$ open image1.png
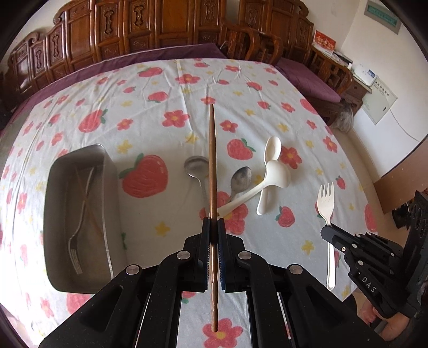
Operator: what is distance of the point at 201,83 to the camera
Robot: The depth is 38.9 cm.
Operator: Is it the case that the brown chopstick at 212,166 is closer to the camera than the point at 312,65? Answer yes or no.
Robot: yes
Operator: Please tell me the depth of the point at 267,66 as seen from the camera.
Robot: It's about 53.1 cm away.
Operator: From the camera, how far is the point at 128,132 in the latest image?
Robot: 28.4 cm or so.
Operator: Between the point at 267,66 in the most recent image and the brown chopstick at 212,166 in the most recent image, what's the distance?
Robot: About 64.6 cm.
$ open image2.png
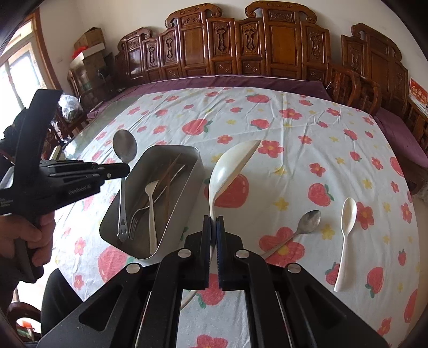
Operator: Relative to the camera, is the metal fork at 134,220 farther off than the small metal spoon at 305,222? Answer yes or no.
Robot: yes
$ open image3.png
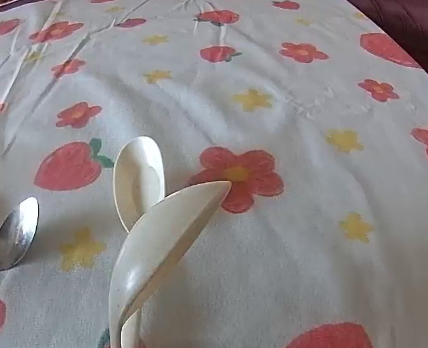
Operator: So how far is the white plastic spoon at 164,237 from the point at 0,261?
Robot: Just about 12.8 cm.
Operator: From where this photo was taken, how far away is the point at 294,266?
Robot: Somewhere near 18.7 cm.
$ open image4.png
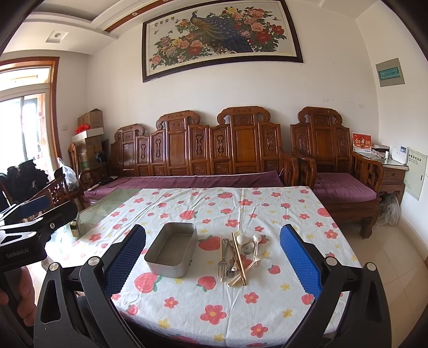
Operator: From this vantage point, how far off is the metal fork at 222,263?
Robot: I'd say 42.8 cm.
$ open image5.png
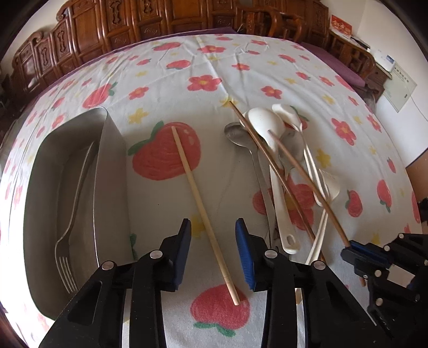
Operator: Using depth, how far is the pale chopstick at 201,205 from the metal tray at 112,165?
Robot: That's roughly 8.9 cm.
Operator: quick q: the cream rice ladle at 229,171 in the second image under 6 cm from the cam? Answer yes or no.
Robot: no
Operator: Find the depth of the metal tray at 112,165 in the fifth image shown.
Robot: The metal tray at 112,165 in the fifth image shown sits about 12.8 cm away.
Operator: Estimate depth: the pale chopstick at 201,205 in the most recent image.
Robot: Maybe 14.6 cm.
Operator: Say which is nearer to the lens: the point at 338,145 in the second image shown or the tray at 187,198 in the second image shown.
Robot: It looks like the tray at 187,198 in the second image shown is nearer.
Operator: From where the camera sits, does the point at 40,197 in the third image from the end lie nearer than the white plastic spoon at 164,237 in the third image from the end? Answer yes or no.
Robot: no
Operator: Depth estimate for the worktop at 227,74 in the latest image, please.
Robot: 24.1 cm, roughly.
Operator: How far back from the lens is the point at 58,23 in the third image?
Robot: Close to 46.2 cm.
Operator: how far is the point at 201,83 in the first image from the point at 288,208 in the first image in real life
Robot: 37.3 cm
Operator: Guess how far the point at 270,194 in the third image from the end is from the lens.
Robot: About 22.2 cm from the camera.
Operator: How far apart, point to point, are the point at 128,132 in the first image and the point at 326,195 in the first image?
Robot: roughly 34.8 cm
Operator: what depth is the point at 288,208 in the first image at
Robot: Approximately 25.1 cm.
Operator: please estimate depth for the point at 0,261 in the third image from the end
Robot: It's 19.0 cm away.
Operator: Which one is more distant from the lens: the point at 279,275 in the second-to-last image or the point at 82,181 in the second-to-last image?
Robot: The point at 82,181 in the second-to-last image is the farther one.
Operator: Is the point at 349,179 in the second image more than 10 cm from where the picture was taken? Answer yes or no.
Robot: yes
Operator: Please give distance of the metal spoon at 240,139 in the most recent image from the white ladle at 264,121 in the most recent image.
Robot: That's roughly 3.3 cm.
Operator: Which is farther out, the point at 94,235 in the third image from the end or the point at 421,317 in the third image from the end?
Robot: The point at 94,235 in the third image from the end, I'd say.
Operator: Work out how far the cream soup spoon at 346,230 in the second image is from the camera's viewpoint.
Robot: I'd estimate 19.7 cm.
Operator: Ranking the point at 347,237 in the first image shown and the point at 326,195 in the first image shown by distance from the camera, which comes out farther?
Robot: The point at 326,195 in the first image shown is farther.
